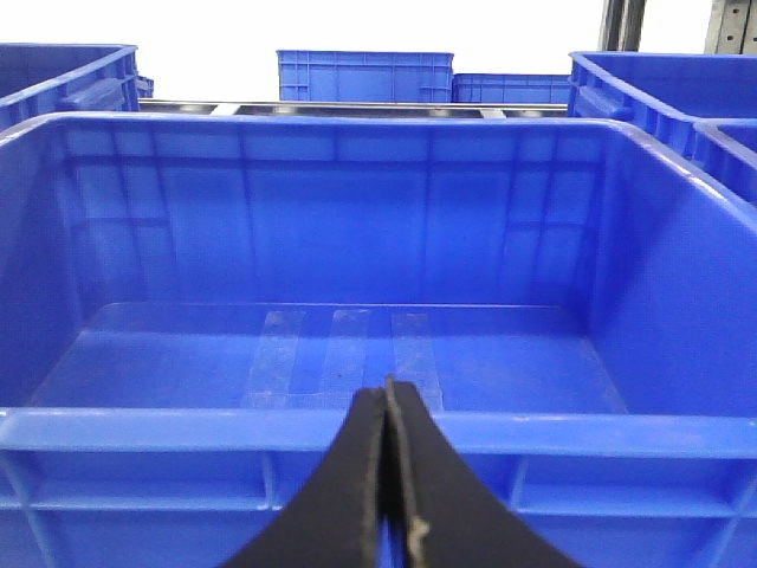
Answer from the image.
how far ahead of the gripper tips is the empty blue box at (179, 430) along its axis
1.2 in
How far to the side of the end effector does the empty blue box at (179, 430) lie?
2.1 in left
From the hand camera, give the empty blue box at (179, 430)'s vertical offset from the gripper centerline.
0.9 in down
